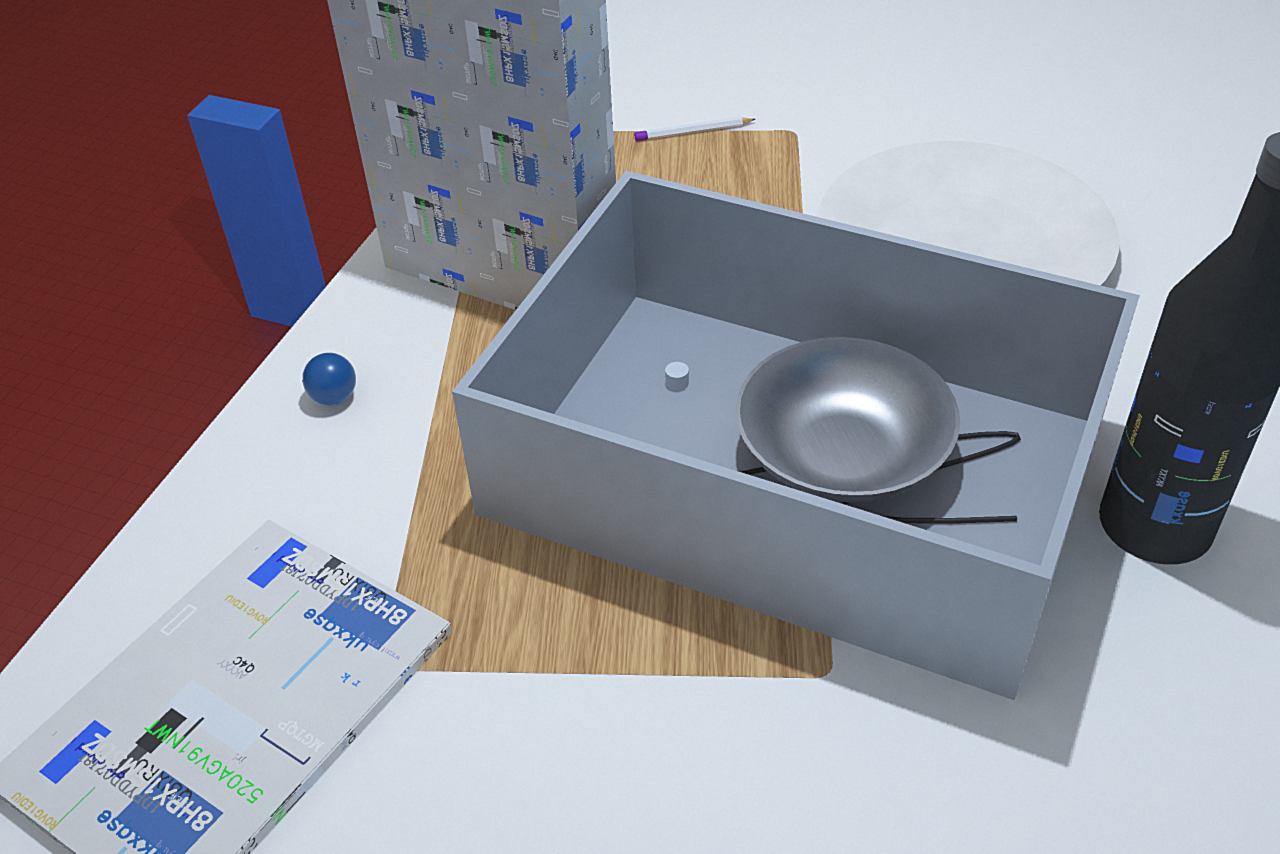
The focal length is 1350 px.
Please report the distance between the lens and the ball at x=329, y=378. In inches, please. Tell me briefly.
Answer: 39.2 in or so.
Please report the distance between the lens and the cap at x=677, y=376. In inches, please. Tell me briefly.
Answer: 39.7 in or so.
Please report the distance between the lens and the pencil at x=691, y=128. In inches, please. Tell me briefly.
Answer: 49.5 in or so.
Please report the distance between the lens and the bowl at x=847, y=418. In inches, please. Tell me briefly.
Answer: 38.6 in or so.
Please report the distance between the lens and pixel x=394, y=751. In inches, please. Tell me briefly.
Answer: 32.0 in or so.
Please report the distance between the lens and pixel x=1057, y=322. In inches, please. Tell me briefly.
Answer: 36.8 in or so.
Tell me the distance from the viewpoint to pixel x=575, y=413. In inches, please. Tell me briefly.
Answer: About 39.5 in from the camera.
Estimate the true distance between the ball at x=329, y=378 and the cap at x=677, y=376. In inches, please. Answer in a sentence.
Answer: It's about 10.2 in.
